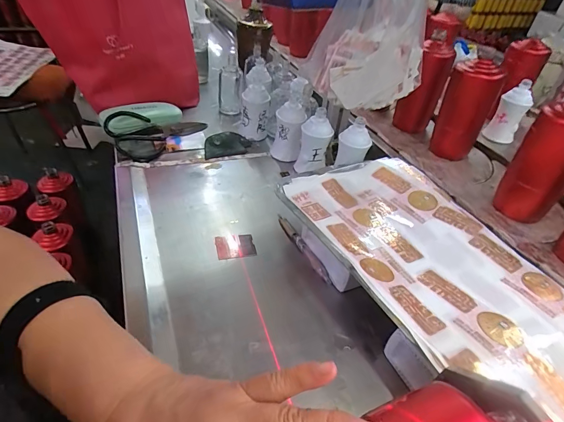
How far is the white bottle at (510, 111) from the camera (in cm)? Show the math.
Opposite edges: (529, 79), (493, 142)
True span ~ 14.4 cm
Span in pixels = sqrt((529 - 493)**2 + (142 - 79)**2) = 73 px
Focal length ~ 340 px
Distance from the camera = focal length * true span / span in pixels = 340 * 14.4 / 73 = 67.1 cm
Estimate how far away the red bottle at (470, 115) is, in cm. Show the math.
Opposite edges: (483, 59), (450, 161)
True span ~ 20.4 cm
Span in pixels = sqrt((483 - 450)**2 + (161 - 59)**2) = 107 px
Distance from the camera = focal length * true span / span in pixels = 340 * 20.4 / 107 = 64.8 cm
